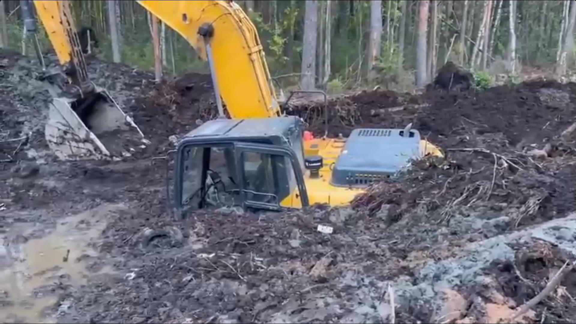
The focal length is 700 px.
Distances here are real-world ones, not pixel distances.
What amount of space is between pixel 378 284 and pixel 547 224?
1889mm

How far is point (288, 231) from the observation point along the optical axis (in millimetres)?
5730

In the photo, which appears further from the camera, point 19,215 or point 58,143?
point 58,143

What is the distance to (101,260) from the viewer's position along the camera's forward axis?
20.0 ft

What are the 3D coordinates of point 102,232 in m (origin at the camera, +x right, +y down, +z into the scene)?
(-1.86, 0.71, 7.02)

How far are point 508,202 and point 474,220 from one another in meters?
0.55

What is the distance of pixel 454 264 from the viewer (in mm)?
4918

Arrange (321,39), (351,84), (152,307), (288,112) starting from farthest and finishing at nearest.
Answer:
(321,39) > (351,84) > (288,112) > (152,307)

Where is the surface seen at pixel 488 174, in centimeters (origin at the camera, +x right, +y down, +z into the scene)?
(193, 12, 673)

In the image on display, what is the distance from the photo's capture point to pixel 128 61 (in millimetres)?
15328

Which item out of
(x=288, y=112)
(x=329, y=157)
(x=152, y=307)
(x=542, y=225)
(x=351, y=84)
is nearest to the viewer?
(x=152, y=307)

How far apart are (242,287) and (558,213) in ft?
9.83

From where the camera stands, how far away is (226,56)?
7.62 metres

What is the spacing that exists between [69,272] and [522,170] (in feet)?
14.7

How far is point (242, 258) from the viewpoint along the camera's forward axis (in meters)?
5.42

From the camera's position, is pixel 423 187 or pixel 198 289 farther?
pixel 423 187

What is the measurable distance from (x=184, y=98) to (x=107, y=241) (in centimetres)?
817

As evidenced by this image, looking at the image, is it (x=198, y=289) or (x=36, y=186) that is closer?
(x=198, y=289)

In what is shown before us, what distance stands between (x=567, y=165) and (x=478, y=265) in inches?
140

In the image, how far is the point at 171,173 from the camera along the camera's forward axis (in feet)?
30.8

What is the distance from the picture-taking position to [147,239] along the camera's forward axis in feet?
20.3

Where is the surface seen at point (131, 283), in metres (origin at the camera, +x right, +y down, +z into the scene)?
(-1.19, 0.92, 5.33)

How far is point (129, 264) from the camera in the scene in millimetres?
5844
